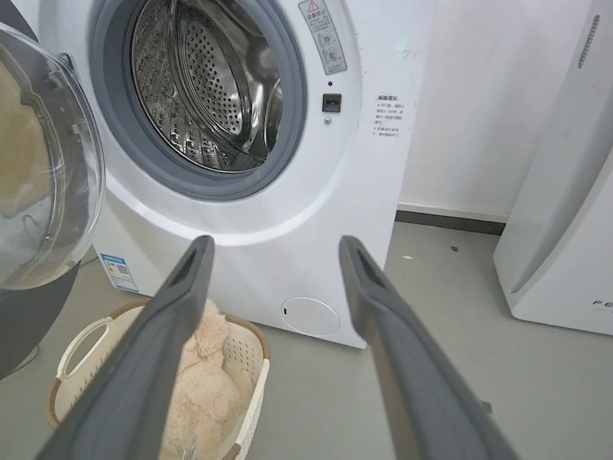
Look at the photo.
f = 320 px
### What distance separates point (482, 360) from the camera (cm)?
65.6

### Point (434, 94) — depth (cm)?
80.1

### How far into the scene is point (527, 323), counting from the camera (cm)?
72.9

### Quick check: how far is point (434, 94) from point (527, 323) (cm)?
56.8

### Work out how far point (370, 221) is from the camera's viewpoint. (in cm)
45.3

